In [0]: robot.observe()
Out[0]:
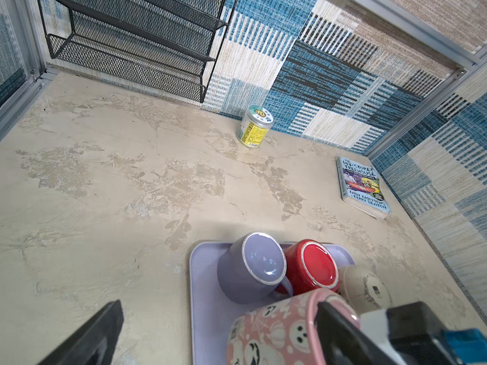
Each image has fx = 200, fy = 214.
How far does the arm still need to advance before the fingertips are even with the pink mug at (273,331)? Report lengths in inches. The pink mug at (273,331): 1.7 inches.
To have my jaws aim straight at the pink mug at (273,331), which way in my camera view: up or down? In the picture, down.
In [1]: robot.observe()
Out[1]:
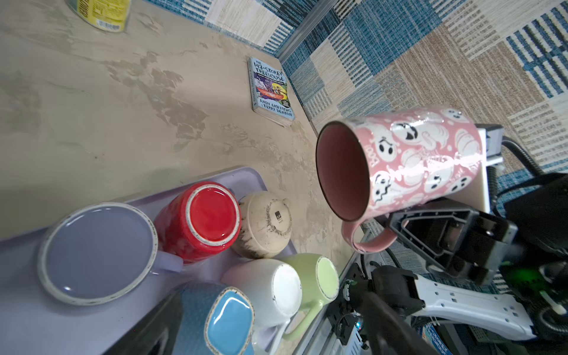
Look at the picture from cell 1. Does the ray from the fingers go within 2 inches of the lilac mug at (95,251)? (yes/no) No
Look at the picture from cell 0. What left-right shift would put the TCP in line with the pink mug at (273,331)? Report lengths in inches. Something like 2.0 inches right.
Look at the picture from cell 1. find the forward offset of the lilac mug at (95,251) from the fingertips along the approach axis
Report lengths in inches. About 2.1 inches along the axis.
